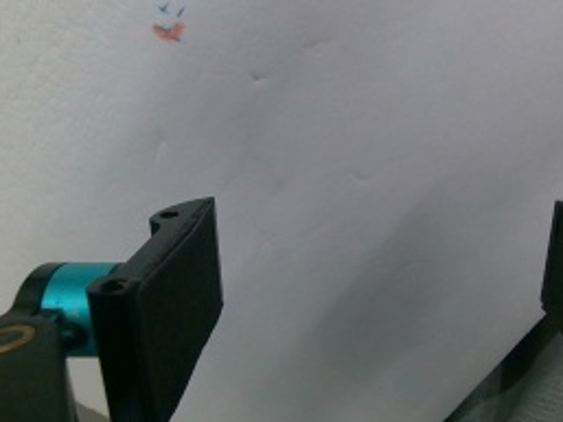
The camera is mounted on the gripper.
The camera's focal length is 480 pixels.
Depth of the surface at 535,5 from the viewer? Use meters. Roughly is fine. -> The distance from the camera to the surface at 535,5 is 0.13 m.
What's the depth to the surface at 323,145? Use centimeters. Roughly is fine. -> The range from the camera to the surface at 323,145 is 15 cm.
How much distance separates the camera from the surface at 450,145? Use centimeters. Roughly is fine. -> In this image, the depth of the surface at 450,145 is roughly 14 cm.
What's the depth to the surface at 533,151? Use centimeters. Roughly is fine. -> The surface at 533,151 sits 13 cm from the camera.
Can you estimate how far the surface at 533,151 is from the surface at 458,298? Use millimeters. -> Between the surface at 458,298 and the surface at 533,151, the distance is 51 mm.
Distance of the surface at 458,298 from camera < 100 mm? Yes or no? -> No
